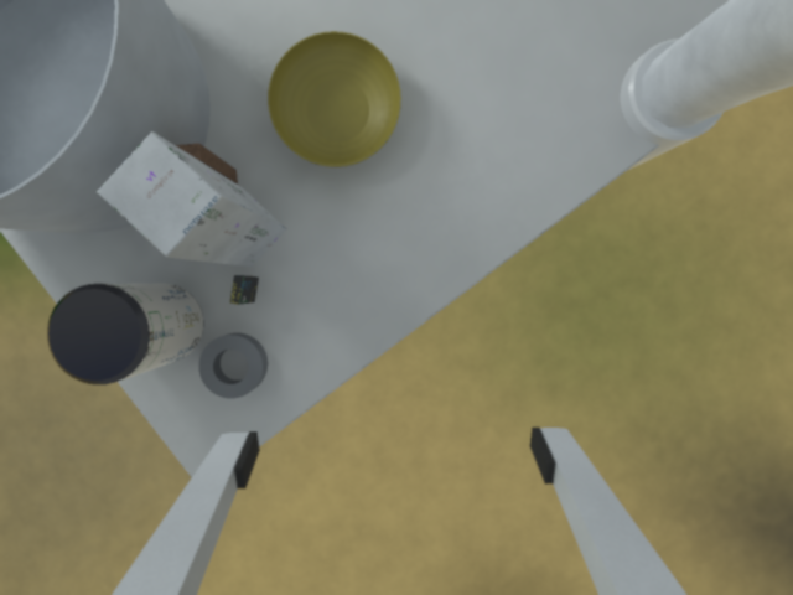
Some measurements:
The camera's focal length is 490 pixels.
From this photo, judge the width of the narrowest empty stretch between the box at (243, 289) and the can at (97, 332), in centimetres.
4.2
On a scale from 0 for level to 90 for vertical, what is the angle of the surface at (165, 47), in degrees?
88
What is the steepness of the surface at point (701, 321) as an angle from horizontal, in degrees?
0
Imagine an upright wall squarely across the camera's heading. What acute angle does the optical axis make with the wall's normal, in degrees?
88
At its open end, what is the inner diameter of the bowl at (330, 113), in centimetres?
11.3
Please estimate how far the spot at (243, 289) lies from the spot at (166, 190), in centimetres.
14.3
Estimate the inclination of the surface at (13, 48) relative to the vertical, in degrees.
90
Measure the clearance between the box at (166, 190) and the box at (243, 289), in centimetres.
0.8
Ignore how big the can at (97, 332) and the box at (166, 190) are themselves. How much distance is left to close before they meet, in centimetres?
5.7
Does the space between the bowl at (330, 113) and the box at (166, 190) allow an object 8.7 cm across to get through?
no
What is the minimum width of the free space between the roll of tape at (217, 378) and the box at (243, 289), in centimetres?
3.1
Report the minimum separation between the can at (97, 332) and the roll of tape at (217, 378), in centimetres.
1.1
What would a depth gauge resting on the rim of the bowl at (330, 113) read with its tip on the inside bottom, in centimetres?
2.8
